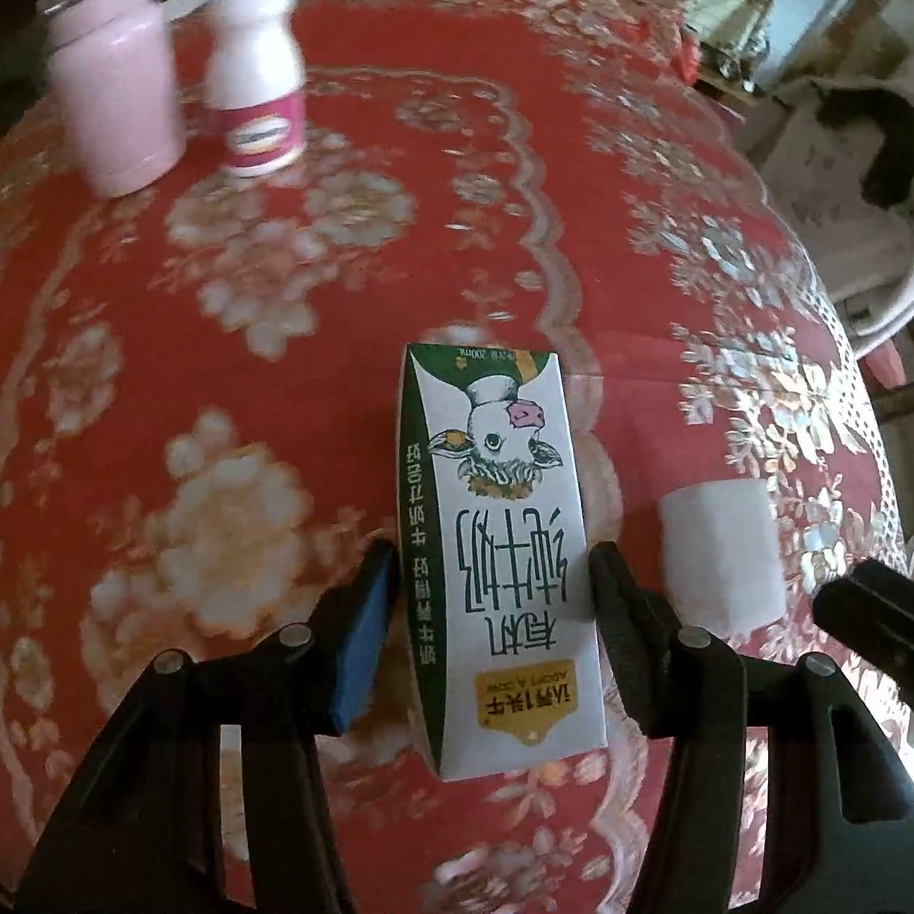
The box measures 5 centimeters across.
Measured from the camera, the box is 10 centimeters away.
